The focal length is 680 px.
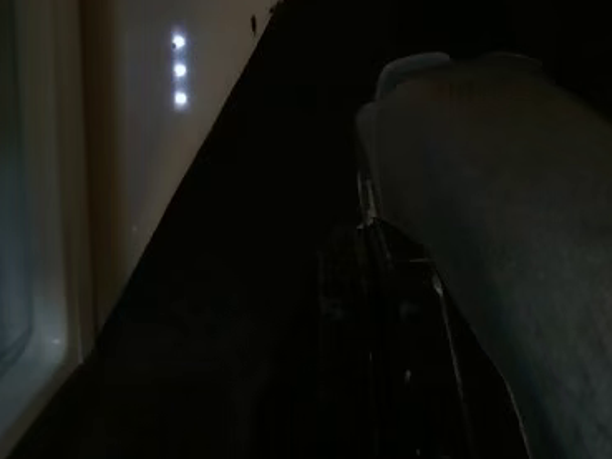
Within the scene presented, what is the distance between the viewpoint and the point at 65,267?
0.397 meters

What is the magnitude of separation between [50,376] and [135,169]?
152 mm

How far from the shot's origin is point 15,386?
34.2cm

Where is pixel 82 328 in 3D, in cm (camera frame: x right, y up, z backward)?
(-12.8, -5.6, -39.8)

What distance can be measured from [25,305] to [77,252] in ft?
0.136

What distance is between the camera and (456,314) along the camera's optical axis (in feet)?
0.283

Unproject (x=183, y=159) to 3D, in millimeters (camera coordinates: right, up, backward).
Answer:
(-83, 48, -458)

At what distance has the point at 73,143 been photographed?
1.299 ft

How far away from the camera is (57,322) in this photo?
1.271 feet

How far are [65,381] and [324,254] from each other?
307mm

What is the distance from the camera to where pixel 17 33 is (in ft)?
1.141

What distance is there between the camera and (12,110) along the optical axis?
0.353m

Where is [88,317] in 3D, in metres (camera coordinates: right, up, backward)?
(-0.128, -0.050, -0.408)

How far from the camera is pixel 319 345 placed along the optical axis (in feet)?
0.265

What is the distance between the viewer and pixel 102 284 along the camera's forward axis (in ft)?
1.471
